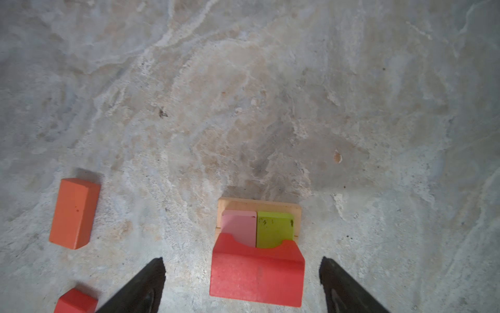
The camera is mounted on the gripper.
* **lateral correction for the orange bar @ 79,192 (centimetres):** 16 left
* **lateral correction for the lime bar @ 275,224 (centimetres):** 3 right
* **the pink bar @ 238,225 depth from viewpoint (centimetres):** 14
